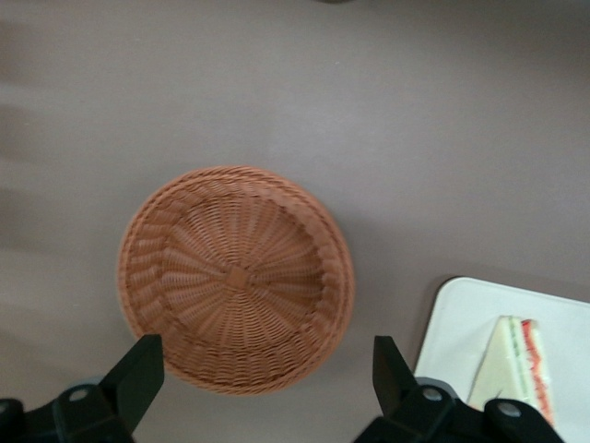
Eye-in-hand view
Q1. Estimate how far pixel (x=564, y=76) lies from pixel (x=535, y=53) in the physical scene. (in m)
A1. Best guess: 0.046 m.

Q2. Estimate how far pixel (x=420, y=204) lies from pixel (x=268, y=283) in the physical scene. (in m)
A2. Best guess: 0.224 m.

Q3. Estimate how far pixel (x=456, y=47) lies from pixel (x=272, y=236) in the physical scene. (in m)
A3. Best guess: 0.324 m.

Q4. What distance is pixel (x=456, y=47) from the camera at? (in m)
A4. I'd say 0.432 m.

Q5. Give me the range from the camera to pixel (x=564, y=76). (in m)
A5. 0.432 m or so.

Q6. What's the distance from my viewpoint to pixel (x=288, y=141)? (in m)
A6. Estimated at 0.459 m.

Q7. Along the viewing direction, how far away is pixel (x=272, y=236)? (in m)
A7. I'd estimate 0.462 m.

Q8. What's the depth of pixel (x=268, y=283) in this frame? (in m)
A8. Pixel (x=268, y=283) sits about 0.472 m away.

